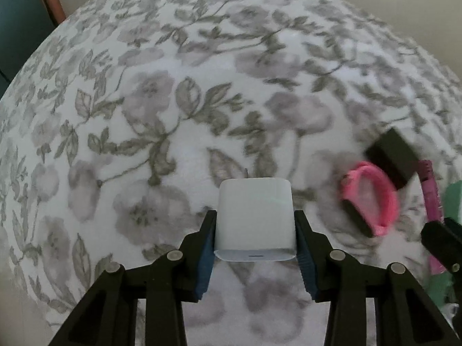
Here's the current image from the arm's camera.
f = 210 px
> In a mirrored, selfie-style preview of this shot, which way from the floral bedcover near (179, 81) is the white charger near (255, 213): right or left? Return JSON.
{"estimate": "left"}
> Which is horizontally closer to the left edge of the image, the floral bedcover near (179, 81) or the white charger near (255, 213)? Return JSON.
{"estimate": "the floral bedcover"}
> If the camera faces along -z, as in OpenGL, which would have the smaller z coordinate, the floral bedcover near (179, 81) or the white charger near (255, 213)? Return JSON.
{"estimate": "the floral bedcover"}
